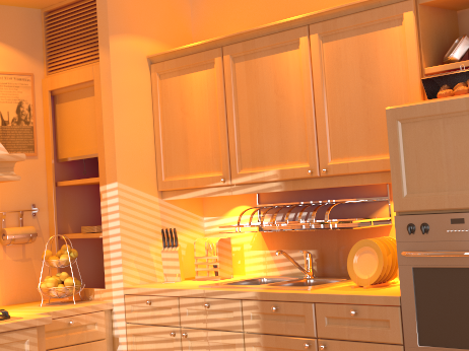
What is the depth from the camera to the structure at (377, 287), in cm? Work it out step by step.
Edges: (353, 286), (400, 285)
Actual span across the view ≈ 20.4 cm
Span in the image = √((400 - 353)² + (286 - 285)²) = 47 px
Focal length ≈ 900 px
Depth = focal length · actual span / span in the image = 900 · 20.4 / 47 = 390.6 cm
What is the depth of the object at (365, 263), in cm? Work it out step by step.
Edges: (367, 239), (367, 287)
Actual span across the view ≈ 21.0 cm
Span in the image = 287 - 239 = 48 px
Depth = focal length · actual span / span in the image = 900 · 21.0 / 48 = 393.8 cm
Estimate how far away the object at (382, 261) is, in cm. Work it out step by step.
Edges: (381, 237), (380, 283)
Actual span across the view ≈ 20.0 cm
Span in the image = √((381 - 380)² + (283 - 237)²) = 46 px
Depth = focal length · actual span / span in the image = 900 · 20.0 / 46 = 391.3 cm
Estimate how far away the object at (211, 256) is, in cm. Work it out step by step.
Edges: (212, 238), (212, 279)
Actual span across the view ≈ 22.8 cm
Span in the image = 279 - 238 = 41 px
Depth = focal length · actual span / span in the image = 900 · 22.8 / 41 = 500.5 cm
